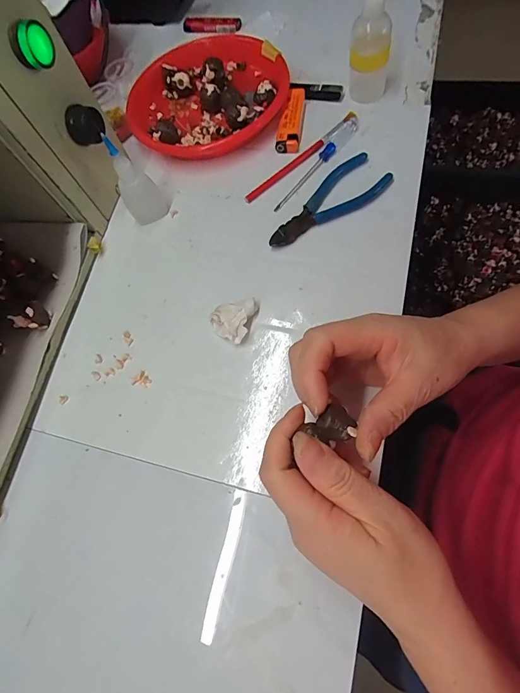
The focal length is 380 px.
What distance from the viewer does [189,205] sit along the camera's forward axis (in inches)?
15.05

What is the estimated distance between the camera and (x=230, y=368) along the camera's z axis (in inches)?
12.20

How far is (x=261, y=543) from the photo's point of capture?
25.7 cm

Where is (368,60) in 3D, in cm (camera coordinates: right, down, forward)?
(10.5, -27.5, 36.2)

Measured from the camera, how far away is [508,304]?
0.27 m

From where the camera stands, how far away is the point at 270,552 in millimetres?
255

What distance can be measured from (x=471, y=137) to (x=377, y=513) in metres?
1.06

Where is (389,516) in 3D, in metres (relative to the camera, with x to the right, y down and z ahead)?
(0.067, 0.088, 0.193)

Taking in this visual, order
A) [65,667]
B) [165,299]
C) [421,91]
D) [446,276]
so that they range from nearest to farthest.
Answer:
1. [165,299]
2. [421,91]
3. [65,667]
4. [446,276]

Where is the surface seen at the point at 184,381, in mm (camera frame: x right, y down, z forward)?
(-63, 29, 314)

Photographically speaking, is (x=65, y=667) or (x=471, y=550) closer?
(x=471, y=550)

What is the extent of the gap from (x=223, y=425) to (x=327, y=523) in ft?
0.41

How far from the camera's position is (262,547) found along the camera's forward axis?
0.840ft

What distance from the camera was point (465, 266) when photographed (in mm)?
776

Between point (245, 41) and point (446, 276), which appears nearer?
point (245, 41)

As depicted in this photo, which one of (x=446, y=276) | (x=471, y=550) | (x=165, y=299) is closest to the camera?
(x=471, y=550)

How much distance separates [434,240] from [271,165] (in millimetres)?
599

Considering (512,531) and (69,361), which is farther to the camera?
(69,361)

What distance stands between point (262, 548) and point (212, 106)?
0.43m

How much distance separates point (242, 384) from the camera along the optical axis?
0.992ft

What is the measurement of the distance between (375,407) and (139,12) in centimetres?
61.8

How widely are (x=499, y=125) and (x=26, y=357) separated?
114.5 centimetres

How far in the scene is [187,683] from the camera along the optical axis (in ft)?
1.53
